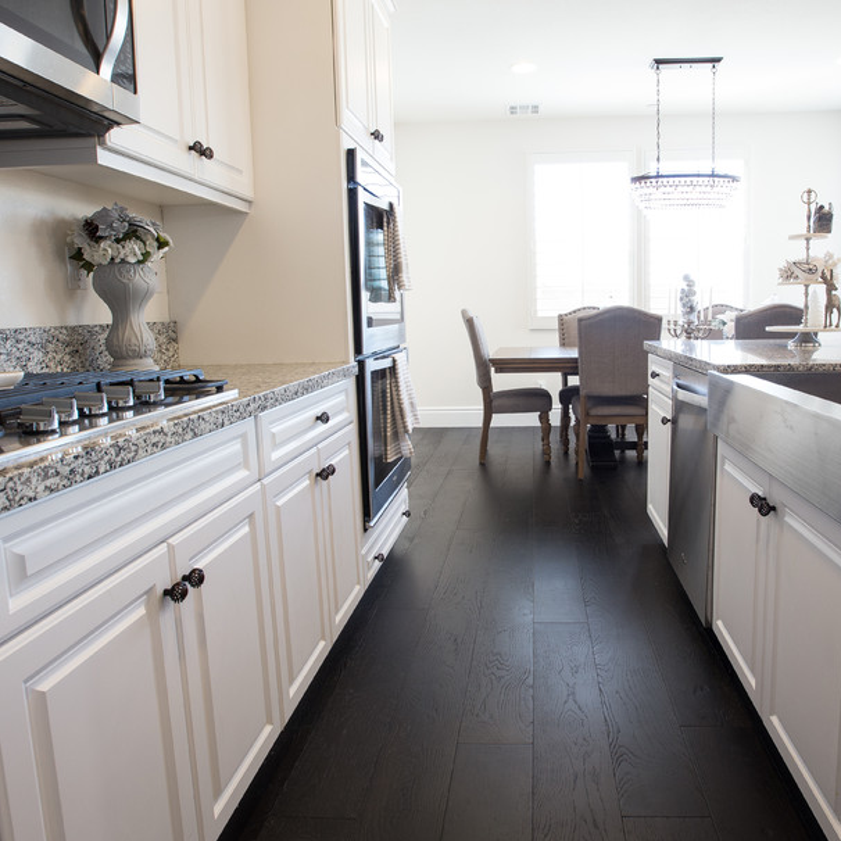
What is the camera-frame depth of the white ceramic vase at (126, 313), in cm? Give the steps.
Edges: (125, 262), (124, 370)
True span across the line of sight ≈ 27.7 cm
Span in pixels = √((125 − 124)² + (370 − 262)²) = 108 px
Focal length ≈ 730 px
Depth = focal length × true span ÷ span in pixels = 730 × 27.7 ÷ 108 = 187.2 cm
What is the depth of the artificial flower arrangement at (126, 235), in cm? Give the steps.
Edges: (68, 256), (171, 239)
True span across the line of sight ≈ 26.3 cm
Span in pixels = √((171 − 68)² + (256 − 239)²) = 104 px
Depth = focal length × true span ÷ span in pixels = 730 × 26.3 ÷ 104 = 184.6 cm
